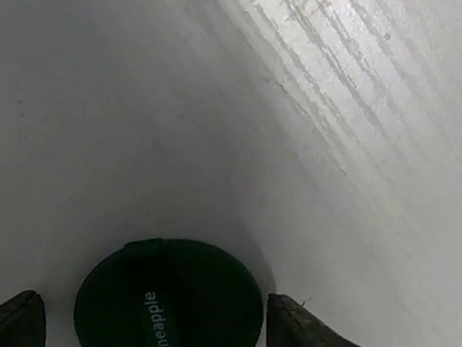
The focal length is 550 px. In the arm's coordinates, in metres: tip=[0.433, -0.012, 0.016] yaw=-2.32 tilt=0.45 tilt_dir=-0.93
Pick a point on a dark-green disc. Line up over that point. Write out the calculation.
Dark-green disc: at (167, 319)
Going straight down, the gripper lands at: (153, 305)
Error right in the picture ≈ 0.004 m
Error up in the picture ≈ -0.001 m
Picture right, in the arm's axes = (cos(yaw), sin(yaw)) = (cos(-2.32), sin(-2.32)) = (-0.681, -0.732)
Picture up, in the arm's axes = (-sin(yaw), cos(yaw)) = (0.732, -0.681)
Move = error right * picture right + error up * picture up = 0.004 * (-0.681, -0.732) + (-0.001) * (0.732, -0.681) = (-0.003, -0.002) m
Target = tip + move = (0.433, -0.012) + (-0.003, -0.002) = (0.430, -0.014) m
Distance to move = sqrt((-0.003)^2 + (-0.002)^2) = 0.004 m
Lined up already (within 0.02 m)? 0.004 < 0.02, so yes
